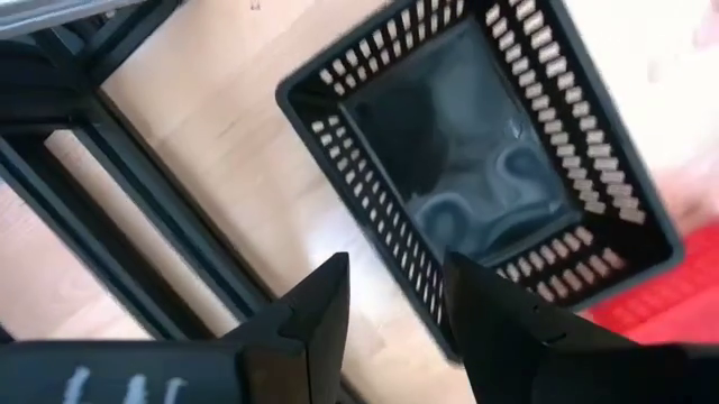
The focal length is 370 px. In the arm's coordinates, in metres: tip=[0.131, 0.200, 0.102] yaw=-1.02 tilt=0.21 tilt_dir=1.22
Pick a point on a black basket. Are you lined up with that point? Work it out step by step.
Black basket: at (451, 111)
Going straight down, the gripper lands at: (405, 202)
Error right in the picture ≈ 0.022 m
Error up in the picture ≈ 0.050 m
Picture right, in the arm's axes = (cos(yaw), sin(yaw)) = (cos(-1.02), sin(-1.02)) = (0.523, -0.852)
Picture up, in the arm's axes = (-sin(yaw), cos(yaw)) = (0.852, 0.523)
Move = error right * picture right + error up * picture up = 0.022 * (0.523, -0.852) + 0.050 * (0.852, 0.523) = (0.054, 0.007) m
Goal = tip + move = (0.131, 0.200) + (0.054, 0.007) = (0.185, 0.207) m
Length of the move = sqrt(0.054^2 + 0.007^2) = 0.054 m
Lined up (within 0.02 m)? 0.054 >= 0.02, so no
